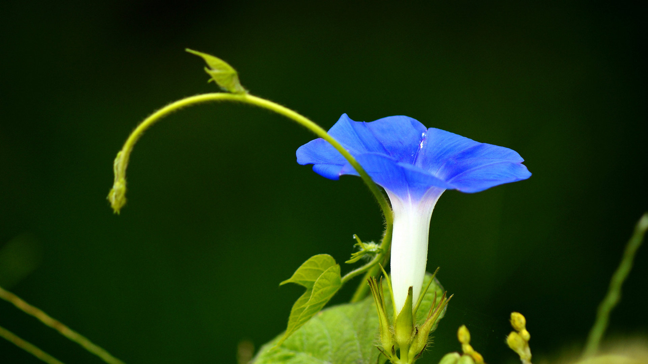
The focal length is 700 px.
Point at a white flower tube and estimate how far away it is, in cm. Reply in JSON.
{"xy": [410, 243], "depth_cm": 15.1}
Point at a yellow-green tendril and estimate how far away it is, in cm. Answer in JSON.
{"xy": [224, 96], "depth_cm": 13.1}
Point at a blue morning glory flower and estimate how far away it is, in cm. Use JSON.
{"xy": [411, 178], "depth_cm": 14.2}
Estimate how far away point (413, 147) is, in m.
0.165
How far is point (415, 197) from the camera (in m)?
0.152
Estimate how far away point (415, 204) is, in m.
0.154
